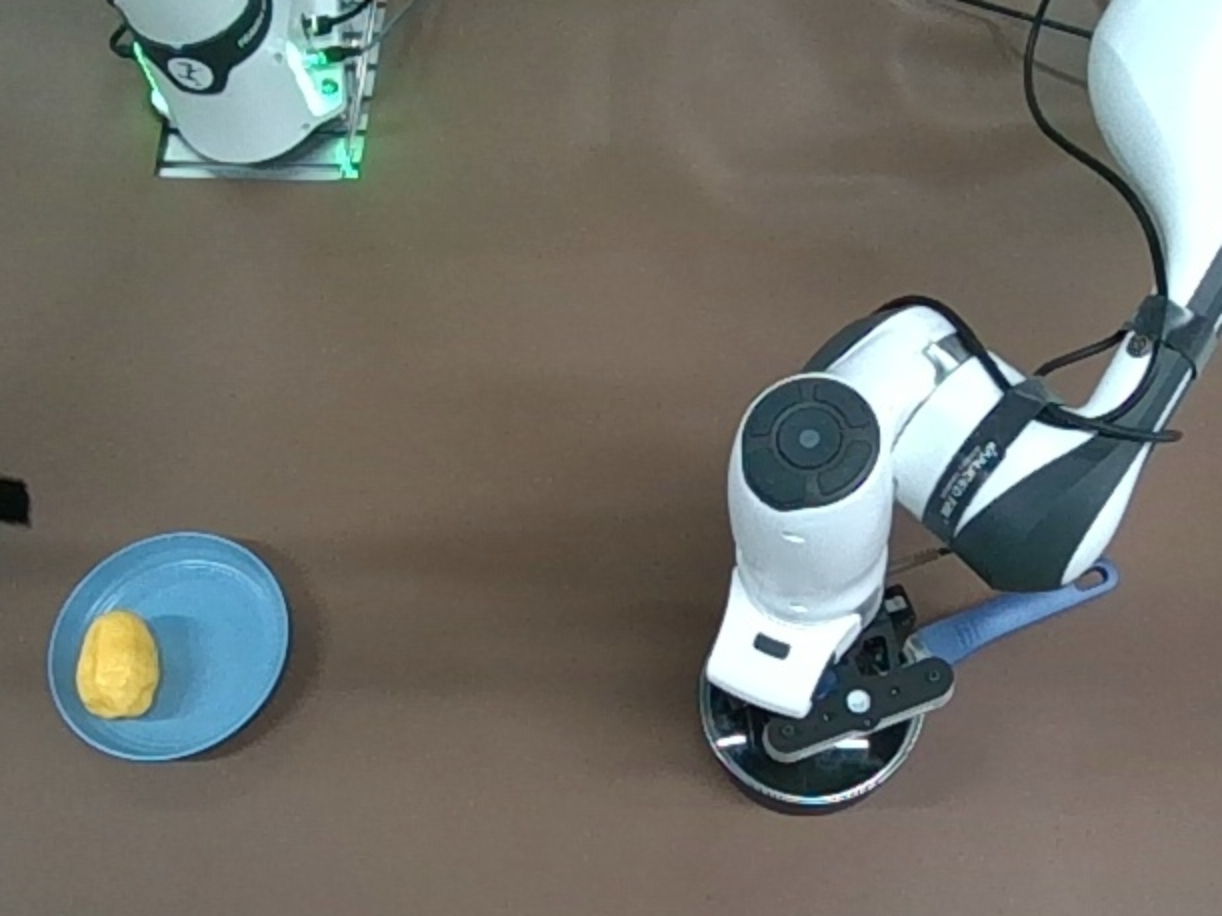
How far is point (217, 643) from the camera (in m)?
1.096
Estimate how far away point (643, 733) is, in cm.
108.2
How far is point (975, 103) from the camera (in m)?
1.268
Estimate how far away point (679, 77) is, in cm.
127.7
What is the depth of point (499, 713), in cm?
108.1
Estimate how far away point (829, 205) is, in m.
1.233
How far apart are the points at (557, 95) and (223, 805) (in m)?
0.743
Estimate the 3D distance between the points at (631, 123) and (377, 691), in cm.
59.9
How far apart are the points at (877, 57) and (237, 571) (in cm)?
77.2
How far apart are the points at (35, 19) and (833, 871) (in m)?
1.165
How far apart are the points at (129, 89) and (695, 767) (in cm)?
88.1
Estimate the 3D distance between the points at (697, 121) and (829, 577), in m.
0.753
